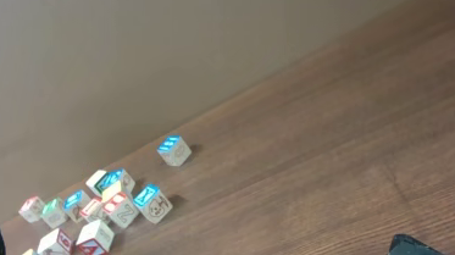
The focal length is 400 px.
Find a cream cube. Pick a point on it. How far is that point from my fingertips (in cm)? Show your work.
Where the fingertips would meet: pixel (194, 253), depth ~ 9.5 cm
Cream cube: pixel (96, 236), depth ~ 46.8 cm
Forward = object depth - fingertip depth = 46.8 - 9.5 = 37.3 cm
Right of the fingertips ~ -11.6 cm
Down from the fingertips ~ 11.7 cm
Distance = sqrt(forward**2 + right**2 + down**2) = sqrt(37.3**2 + (-11.6)**2 + 11.7**2) = 40.8 cm
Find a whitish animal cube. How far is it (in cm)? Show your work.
Pixel: (151, 200)
Edges: (141, 191), (164, 215)
Apparent size = sqrt((164 - 141)**2 + (215 - 191)**2) = 33 px
Physical size ~ 3.9 cm
Depth = focal length * physical size / apparent size = 400 * 3.9 / 33 = 47.3 cm
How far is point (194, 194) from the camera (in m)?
0.469
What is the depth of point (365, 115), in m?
0.410
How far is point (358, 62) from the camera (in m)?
0.503
